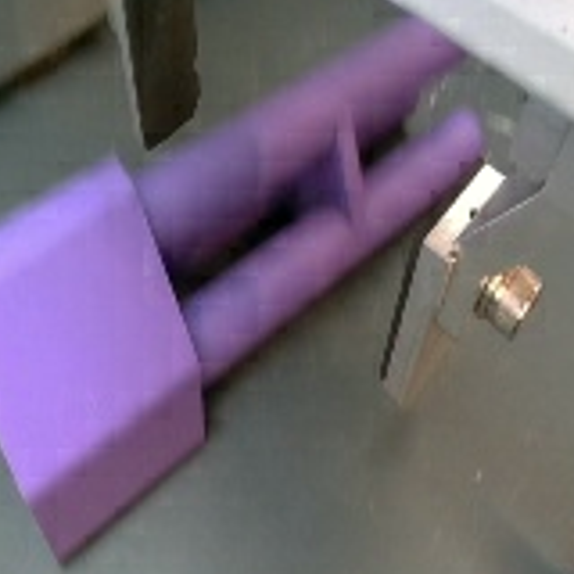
farther from camera: the spot at pixel 489,220 or the spot at pixel 500,130?
Answer: spot at pixel 500,130
farther from camera: the spot at pixel 511,471 or the spot at pixel 148,292?
Answer: spot at pixel 511,471
farther from camera: the spot at pixel 514,231 or the spot at pixel 439,525?
Answer: spot at pixel 439,525
Give an estimate of the distance between the spot at pixel 511,471 and the spot at pixel 489,220. Use millimeters. Just the number.
Answer: 59
How much is the distance from the spot at pixel 148,292 to the spot at pixel 199,482 in millimeters? Just the number.
Answer: 41
Tell me how far into the scene the spot at pixel 199,482 sits, measured from the camera. Use millimeters. Just the number.
Answer: 133
